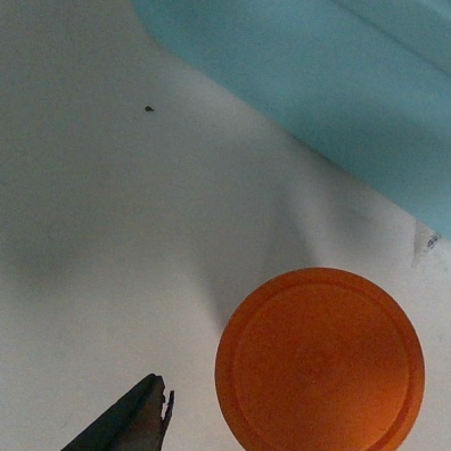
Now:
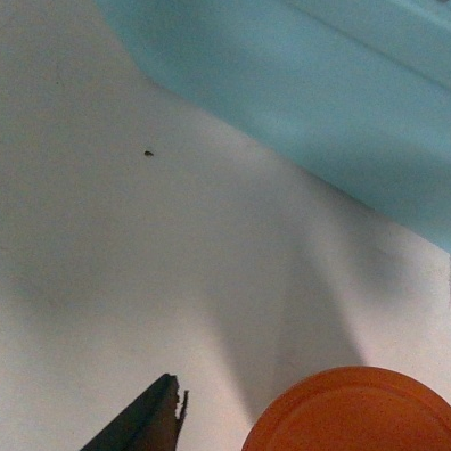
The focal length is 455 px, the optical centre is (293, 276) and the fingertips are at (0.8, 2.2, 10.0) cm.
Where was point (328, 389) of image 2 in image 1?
[304, 283]
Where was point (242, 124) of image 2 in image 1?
[237, 88]
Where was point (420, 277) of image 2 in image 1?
[388, 237]
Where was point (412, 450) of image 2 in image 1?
[367, 340]
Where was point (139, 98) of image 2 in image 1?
[143, 57]
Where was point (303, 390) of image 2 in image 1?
[283, 281]
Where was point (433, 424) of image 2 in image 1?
[386, 321]
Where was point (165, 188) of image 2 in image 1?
[162, 142]
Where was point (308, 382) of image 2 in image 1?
[287, 275]
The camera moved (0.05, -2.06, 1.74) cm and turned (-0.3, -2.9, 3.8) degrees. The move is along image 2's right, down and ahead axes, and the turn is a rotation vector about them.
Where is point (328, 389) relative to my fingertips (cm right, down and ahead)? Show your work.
Same point in image 1: (304, 283)
Lens distortion: small
Corrected for the turn = (304, 283) rotated by (0.3, 2.9, -3.8) degrees = (327, 279)
Disparity in y = 279 − 389 = -110 px
Pixels from centre = 279 − 276 = 3 px
Depth = (focal length × move down − pixels from centre × move ahead) / disparity = (455 × (-2.06) − 3 × 1.74) / (-110) = (-937.3 − 5.22) / (-110) = -942.52 / (-110) = 8.6 cm
Right of the camera = (x − centre x) × depth / focal length = (328 − 293) × 8.6 / 455 = 0.7 cm
Down from the camera = (y − centre y) × depth / focal length = (389 − 276) × 8.6 / 455 = 2.1 cm
Offset = (right, down, depth) − fingertips = (0.7, 2.1, 8.6) − (0.8, 2.2, 10.0) = (-0.1, -0.1, -1.4) cm
Between the fingers? yes
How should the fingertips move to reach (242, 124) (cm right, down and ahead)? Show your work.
Same point in image 1: (237, 88)
Lens distortion: small
Corrected for the turn = (237, 88) rotated by (0.3, 2.9, -3.8) degrees = (248, 90)
Disparity in y = 90 − 124 = -34 px
Pixels from centre = 90 − 276 = -186 px
Depth = (focal length × move down − pixels from centre × move ahead) / disparity = (455 × (-2.06) − (-186) × 1.74) / (-34) = (-937.3 − (-323.64)) / (-34) = -613.66 / (-34) = 18.0 cm
Right of the camera = (x − centre x) × depth / focal length = (242 − 293) × 18.0 / 455 = -2.0 cm
Down from the camera = (y − centre y) × depth / focal length = (124 − 276) × 18.0 / 455 = -6.0 cm
Offset = (right, down, depth) − fingertips = (-2.0, -6.0, 18.0) − (0.8, 2.2, 10.0) = (-2.8, -8.2, 8.0) cm
Between the fingers? no
